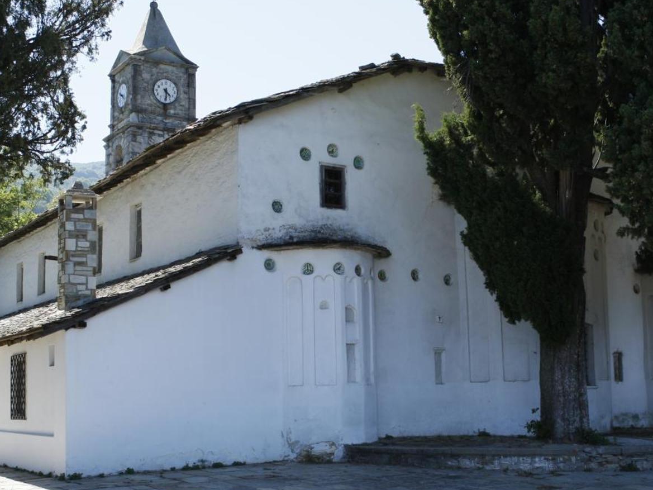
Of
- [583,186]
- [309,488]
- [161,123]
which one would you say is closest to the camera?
[309,488]

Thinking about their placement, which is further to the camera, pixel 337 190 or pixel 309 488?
pixel 337 190

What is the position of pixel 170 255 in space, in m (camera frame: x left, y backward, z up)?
(2.98, -16.67, -0.21)

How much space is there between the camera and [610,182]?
11.8 m

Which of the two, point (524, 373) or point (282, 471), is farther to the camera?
point (524, 373)

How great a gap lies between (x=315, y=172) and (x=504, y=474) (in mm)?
6351

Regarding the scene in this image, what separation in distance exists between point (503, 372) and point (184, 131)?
7549mm

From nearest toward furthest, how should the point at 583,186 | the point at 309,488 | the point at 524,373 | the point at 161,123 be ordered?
the point at 309,488 < the point at 583,186 < the point at 524,373 < the point at 161,123

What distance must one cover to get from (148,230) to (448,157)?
679cm

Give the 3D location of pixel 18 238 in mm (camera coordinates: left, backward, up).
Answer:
(8926, -25650, 177)

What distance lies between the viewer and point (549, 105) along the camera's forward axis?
12.2 meters

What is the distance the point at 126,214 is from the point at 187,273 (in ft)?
18.9

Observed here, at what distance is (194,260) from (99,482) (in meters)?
4.13

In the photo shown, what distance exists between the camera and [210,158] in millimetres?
15606

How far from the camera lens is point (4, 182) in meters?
12.0

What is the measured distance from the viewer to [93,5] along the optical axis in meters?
11.3

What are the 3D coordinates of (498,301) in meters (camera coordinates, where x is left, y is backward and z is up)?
(-2.82, -13.87, -0.93)

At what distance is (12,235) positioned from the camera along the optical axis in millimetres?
25360

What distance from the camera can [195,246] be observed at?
52.0 feet

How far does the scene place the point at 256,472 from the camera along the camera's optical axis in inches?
501

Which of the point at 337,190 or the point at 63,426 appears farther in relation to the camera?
the point at 337,190

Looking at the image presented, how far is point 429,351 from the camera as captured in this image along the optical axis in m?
16.0

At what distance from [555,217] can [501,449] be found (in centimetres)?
376
